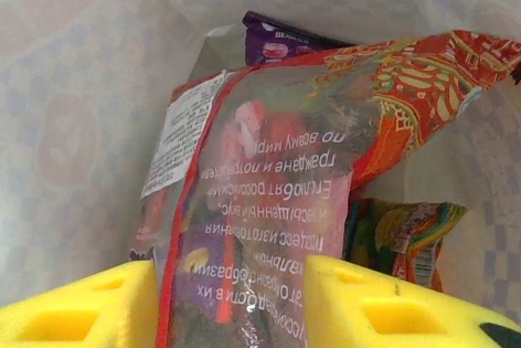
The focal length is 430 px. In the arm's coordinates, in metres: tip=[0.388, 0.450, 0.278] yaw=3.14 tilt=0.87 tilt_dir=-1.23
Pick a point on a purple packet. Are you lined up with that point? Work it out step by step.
Purple packet: at (274, 39)
Going straight down, the gripper lands at: (287, 278)
Gap right in the image ≈ -0.027 m
Gap up in the image ≈ 0.155 m
Image right, in the arm's axes = (cos(yaw), sin(yaw)) = (cos(3.14), sin(3.14)) = (-1.000, 0.002)
Image up, in the arm's axes = (-sin(yaw), cos(yaw)) = (-0.002, -1.000)
Move = gap right × image right + gap up × image up = -0.027 × (-1.000, 0.002) + 0.155 × (-0.002, -1.000) = (0.027, -0.155) m
Goal = tip + move = (0.388, 0.450) + (0.027, -0.155) = (0.415, 0.295) m
Distance to move = √(0.027² + (-0.155)²) = 0.157 m
Lined up (within 0.02 m)? 0.157 ≥ 0.02, so no
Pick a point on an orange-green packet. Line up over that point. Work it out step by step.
Orange-green packet: at (401, 238)
Going straight down, the gripper lands at: (287, 278)
Gap right in the image ≈ 0.034 m
Gap up in the image ≈ 0.019 m
Image right, in the arm's axes = (cos(yaw), sin(yaw)) = (cos(3.14), sin(3.14)) = (-1.000, 0.002)
Image up, in the arm's axes = (-sin(yaw), cos(yaw)) = (-0.002, -1.000)
Move = gap right × image right + gap up × image up = 0.034 × (-1.000, 0.002) + 0.019 × (-0.002, -1.000) = (-0.034, -0.019) m
Goal = tip + move = (0.388, 0.450) + (-0.034, -0.019) = (0.354, 0.431) m
Distance to move = √((-0.034)² + (-0.019)²) = 0.039 m
Lined up to begin with (within 0.02 m)? 0.039 ≥ 0.02, so no
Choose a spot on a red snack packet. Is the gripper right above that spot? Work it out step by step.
Red snack packet: at (279, 183)
Going straight down, the gripper lands at: (287, 278)
Gap right in the image ≈ -0.002 m
Gap up in the image ≈ 0.032 m
Image right, in the arm's axes = (cos(yaw), sin(yaw)) = (cos(3.14), sin(3.14)) = (-1.000, 0.002)
Image up, in the arm's axes = (-sin(yaw), cos(yaw)) = (-0.002, -1.000)
Move = gap right × image right + gap up × image up = -0.002 × (-1.000, 0.002) + 0.032 × (-0.002, -1.000) = (0.002, -0.032) m
Goal = tip + move = (0.388, 0.450) + (0.002, -0.032) = (0.390, 0.418) m
Distance to move = √(0.002² + (-0.032)²) = 0.032 m
Lined up (within 0.02 m)? 0.032 ≥ 0.02, so no
